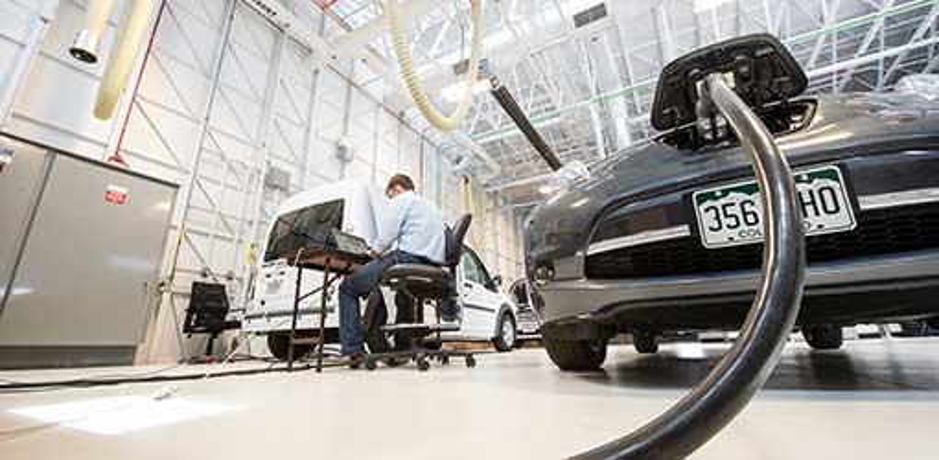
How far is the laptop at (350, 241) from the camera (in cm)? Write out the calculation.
Opposite edges: (333, 238), (368, 250)
Physical size: about 23.2 cm
Size in the image = sqrt((368 - 333)^2 + (250 - 238)^2) = 37 px
Focal length: about 400 px
Distance = focal length * physical size / size in the image = 400 * 23.2 / 37 = 250.8 cm
